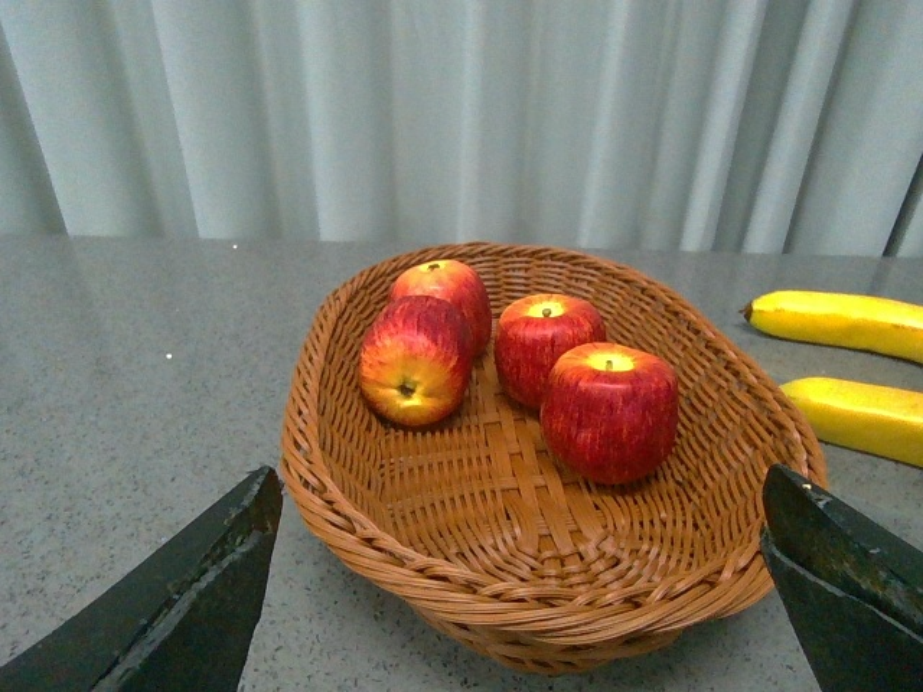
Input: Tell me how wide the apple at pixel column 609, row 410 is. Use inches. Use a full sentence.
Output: From the image, the width of the apple at pixel column 609, row 410 is estimated at 2.6 inches.
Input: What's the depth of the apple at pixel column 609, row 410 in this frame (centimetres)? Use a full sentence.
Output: Measured from the camera, the apple at pixel column 609, row 410 is 27.1 centimetres away.
